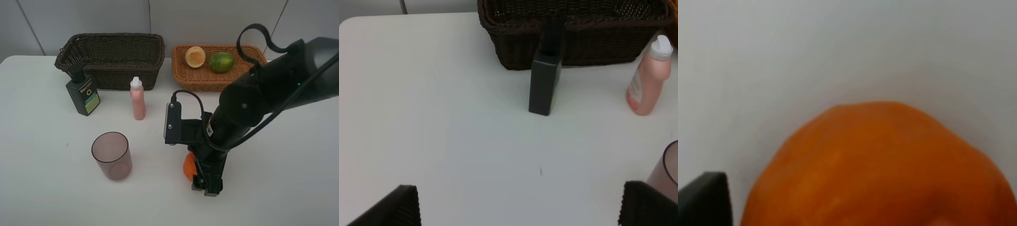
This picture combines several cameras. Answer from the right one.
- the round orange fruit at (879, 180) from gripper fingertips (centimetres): 3.1
